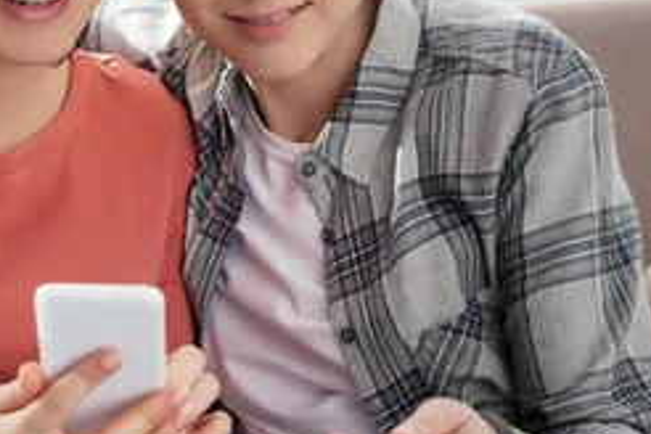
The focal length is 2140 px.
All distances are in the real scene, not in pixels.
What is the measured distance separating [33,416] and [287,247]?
0.35 m

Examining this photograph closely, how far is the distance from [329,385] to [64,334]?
0.34 m

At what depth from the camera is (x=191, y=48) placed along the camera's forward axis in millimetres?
1723

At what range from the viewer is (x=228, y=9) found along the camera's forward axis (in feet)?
5.13

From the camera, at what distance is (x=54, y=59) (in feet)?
5.01

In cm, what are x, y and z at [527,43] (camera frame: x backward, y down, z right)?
(-163, -13, 15)

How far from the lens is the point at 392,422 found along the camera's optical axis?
1613 mm

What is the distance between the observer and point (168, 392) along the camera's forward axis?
4.67 ft

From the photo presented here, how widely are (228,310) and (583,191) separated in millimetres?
291

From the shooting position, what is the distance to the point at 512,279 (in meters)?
1.61

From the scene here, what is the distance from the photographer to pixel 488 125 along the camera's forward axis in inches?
63.1

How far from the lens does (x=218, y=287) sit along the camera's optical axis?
5.46 feet

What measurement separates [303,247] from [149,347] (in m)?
0.29

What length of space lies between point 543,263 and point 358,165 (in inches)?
6.2

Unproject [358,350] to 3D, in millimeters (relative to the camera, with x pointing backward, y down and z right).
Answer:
(-1609, 100, 25)

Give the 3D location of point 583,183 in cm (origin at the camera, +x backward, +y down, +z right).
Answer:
(-159, -2, 19)

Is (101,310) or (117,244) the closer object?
(101,310)

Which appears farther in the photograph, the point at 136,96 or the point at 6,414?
the point at 136,96

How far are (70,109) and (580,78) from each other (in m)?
0.38

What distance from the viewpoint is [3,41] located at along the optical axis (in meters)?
1.50
